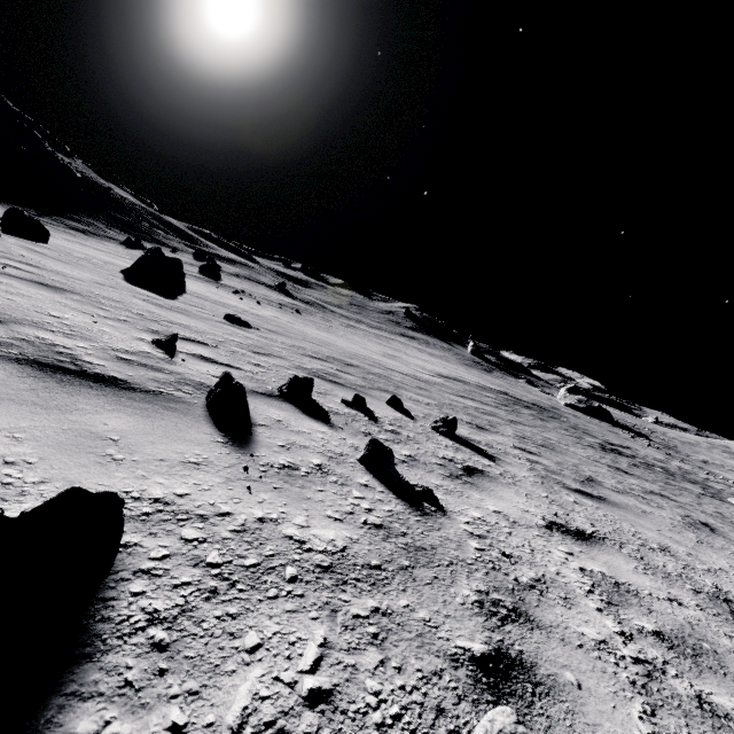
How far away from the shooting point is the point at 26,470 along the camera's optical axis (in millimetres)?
1373

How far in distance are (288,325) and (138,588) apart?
16180 millimetres

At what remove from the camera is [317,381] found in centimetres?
581

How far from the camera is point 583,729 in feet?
3.75

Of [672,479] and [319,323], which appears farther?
[319,323]

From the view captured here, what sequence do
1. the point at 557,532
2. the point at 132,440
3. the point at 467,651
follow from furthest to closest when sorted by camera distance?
the point at 557,532 → the point at 132,440 → the point at 467,651

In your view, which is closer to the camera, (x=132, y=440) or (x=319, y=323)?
(x=132, y=440)

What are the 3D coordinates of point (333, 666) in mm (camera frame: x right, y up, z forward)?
(-96, -851, 1041)

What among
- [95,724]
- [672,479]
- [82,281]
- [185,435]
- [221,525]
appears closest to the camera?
[95,724]

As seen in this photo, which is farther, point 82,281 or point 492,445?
point 82,281

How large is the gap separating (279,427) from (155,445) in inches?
43.3

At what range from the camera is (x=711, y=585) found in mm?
3113

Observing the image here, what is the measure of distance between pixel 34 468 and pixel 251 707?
121 centimetres

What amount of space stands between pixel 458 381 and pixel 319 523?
20838mm

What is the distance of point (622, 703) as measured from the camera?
4.32 feet

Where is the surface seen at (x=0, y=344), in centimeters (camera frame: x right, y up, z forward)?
(-247, 15, 248)

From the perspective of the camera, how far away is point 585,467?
26.4 feet

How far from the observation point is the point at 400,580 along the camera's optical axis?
1547 mm

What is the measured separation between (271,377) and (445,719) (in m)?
4.09

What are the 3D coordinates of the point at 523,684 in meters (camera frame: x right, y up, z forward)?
(0.53, -1.07, 1.24)

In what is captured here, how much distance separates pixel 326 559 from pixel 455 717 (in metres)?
0.66

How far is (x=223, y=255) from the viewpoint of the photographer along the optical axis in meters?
59.5

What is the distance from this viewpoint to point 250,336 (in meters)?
8.27
